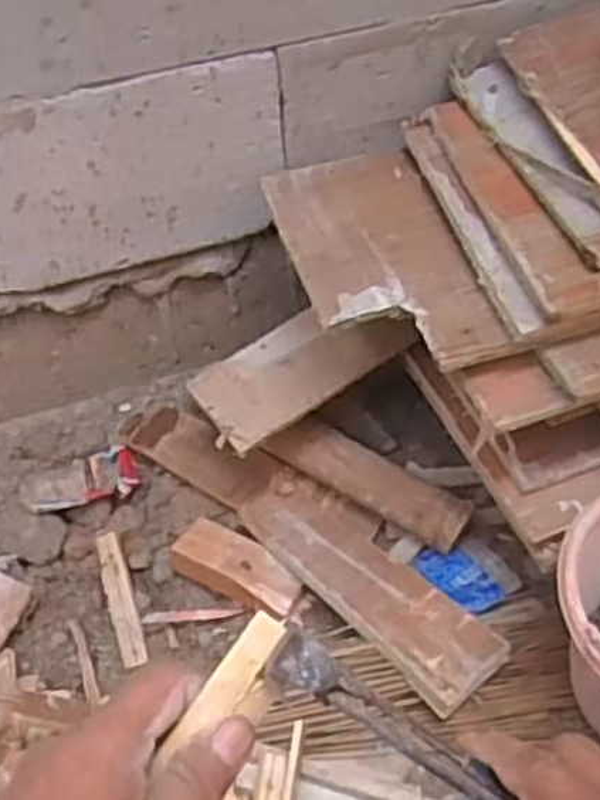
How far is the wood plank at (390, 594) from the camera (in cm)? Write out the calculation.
Endpoints: (273, 477), (484, 683)
Real size ≈ 30.1 cm
Size in pixels = √((484 − 273)² + (683 − 477)²) = 295 px
Focal length ≈ 950 px
Depth = focal length × real size ÷ size in pixels = 950 × 30.1 ÷ 295 = 96.9 cm
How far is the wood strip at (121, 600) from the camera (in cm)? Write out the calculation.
Endpoints: (104, 533), (137, 667)
Real size ≈ 14.5 cm
Size in pixels = √((137 − 104)² + (667 − 533)²) = 138 px
Depth = focal length × real size ÷ size in pixels = 950 × 14.5 ÷ 138 = 99.8 cm
